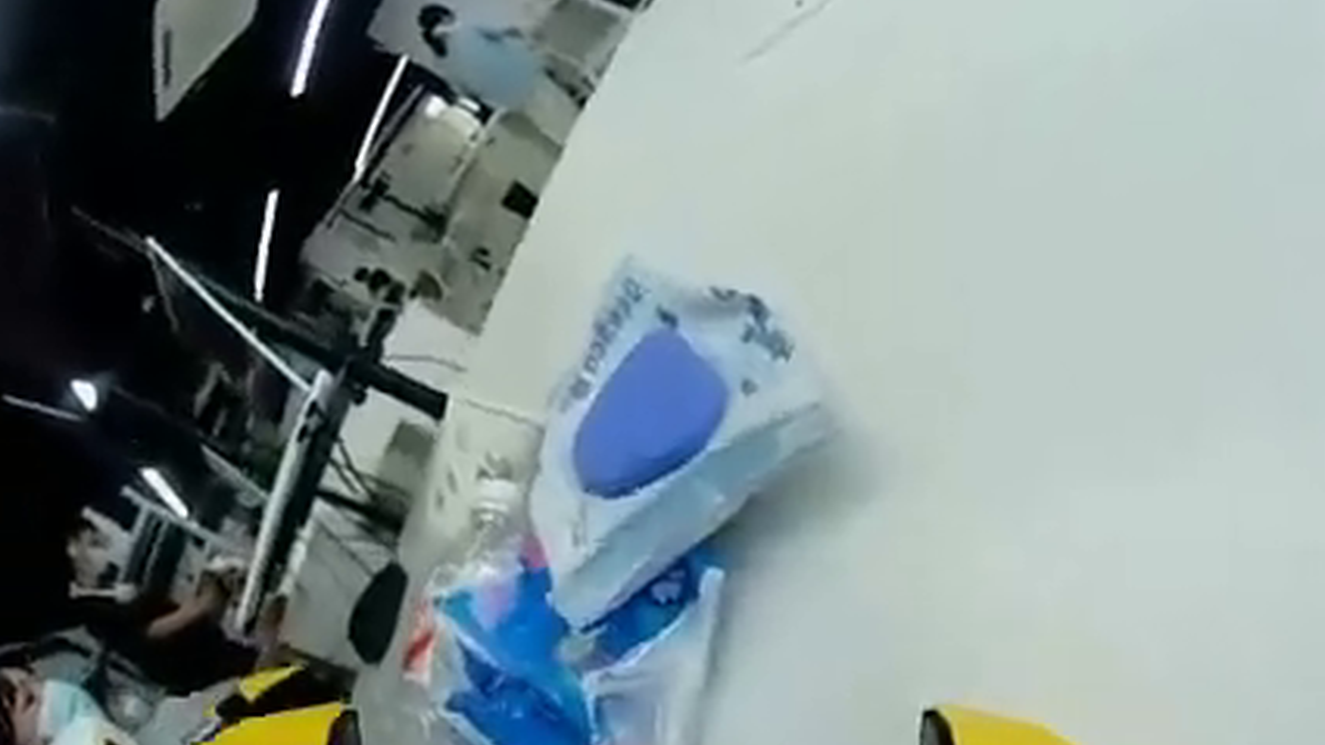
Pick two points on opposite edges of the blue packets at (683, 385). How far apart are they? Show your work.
Real span ≈ 13.3 cm
Edges: (531, 518), (771, 309)
Span in pixels = √((771 − 531)² + (518 − 309)²) = 318 px
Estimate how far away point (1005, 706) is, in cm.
11.7
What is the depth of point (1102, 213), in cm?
14.2
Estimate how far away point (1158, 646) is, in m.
0.09
